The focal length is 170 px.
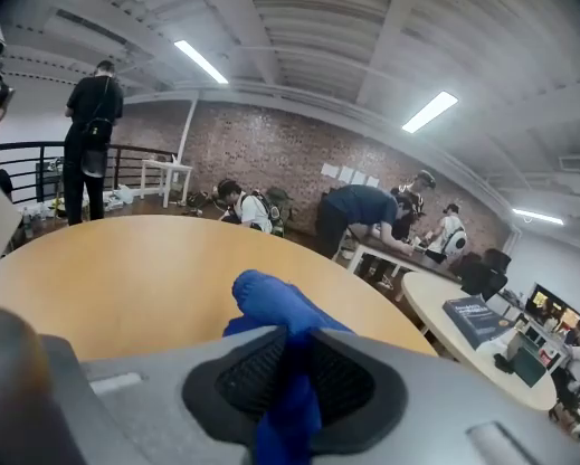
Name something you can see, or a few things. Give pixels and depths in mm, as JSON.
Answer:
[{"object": "cloth", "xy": [277, 306], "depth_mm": 107}]

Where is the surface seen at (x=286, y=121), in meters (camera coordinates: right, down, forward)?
(-0.080, -2.157, 2.972)

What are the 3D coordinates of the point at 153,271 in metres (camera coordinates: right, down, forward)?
(-0.269, 0.071, 0.275)

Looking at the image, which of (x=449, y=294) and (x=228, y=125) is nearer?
(x=449, y=294)

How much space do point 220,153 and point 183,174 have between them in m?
1.000

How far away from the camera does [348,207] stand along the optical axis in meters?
1.195

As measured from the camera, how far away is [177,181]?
347.9 centimetres

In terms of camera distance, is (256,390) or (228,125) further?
(228,125)

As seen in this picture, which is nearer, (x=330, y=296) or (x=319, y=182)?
(x=330, y=296)

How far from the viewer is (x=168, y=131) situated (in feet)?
10.599

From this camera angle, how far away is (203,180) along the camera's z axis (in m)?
3.528

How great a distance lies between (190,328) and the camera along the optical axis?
0.197 metres

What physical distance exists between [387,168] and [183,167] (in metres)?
3.674

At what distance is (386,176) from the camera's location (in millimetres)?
2817

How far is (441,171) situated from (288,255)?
12.562 ft

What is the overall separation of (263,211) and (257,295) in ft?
5.746

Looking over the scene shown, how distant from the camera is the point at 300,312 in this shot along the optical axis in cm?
10.6

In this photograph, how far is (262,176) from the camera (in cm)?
330.1
